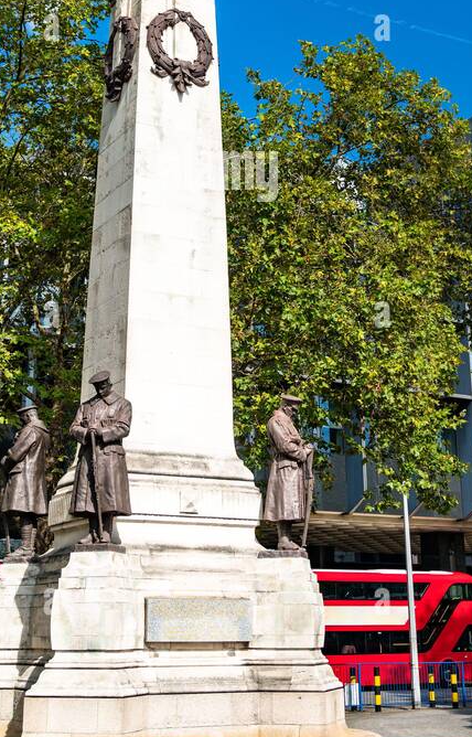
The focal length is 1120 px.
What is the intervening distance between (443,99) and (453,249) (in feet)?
20.3

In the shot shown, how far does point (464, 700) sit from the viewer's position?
3295 centimetres

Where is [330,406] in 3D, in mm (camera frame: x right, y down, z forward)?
(2455, 957, 29645)

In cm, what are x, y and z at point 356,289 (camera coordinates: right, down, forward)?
(285, -187, 2654)

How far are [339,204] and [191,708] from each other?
1811 centimetres

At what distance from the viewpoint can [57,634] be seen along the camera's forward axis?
1328 centimetres

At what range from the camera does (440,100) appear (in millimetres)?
36251

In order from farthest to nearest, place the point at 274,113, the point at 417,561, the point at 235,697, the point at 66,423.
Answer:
the point at 417,561 > the point at 274,113 > the point at 66,423 > the point at 235,697

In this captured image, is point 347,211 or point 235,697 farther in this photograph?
point 347,211

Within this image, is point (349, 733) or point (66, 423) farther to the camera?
point (66, 423)

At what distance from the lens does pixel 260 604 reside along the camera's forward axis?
14.9 meters

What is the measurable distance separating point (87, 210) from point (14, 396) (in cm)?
468

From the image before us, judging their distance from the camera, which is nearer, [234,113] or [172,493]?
[172,493]

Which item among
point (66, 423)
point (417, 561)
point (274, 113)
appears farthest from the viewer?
point (417, 561)

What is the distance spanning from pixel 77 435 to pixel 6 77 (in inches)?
557

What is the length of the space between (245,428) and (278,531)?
8.96 meters

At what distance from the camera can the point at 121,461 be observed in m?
14.0

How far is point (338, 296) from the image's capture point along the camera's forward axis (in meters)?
26.4

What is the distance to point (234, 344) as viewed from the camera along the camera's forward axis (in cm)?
2506

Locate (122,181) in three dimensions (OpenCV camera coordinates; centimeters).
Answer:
(-167, -276, 1637)

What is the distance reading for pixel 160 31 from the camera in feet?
55.0

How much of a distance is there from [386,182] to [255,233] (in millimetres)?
9471

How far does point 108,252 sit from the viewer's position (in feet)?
54.1
